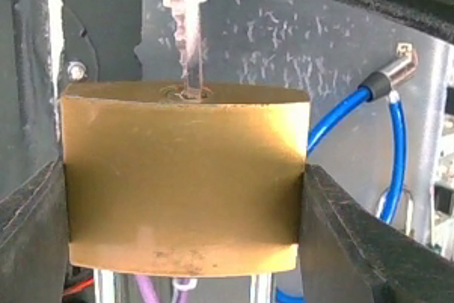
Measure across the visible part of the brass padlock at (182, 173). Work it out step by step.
True size: about 4.0 cm
Opposite edges: (178, 274), (185, 99)
Size in the image = sqrt((185 - 178)^2 + (274 - 99)^2) = 175 px
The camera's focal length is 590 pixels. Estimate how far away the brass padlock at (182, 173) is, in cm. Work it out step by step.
Depth = focal length * true size / size in the image = 590 * 4.0 / 175 = 13.5 cm
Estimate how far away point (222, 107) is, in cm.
12.9
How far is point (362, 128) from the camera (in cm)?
55.9
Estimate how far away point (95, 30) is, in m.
0.366
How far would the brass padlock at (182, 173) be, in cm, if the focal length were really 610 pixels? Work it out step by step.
Depth = focal length * true size / size in the image = 610 * 4.0 / 175 = 13.9 cm
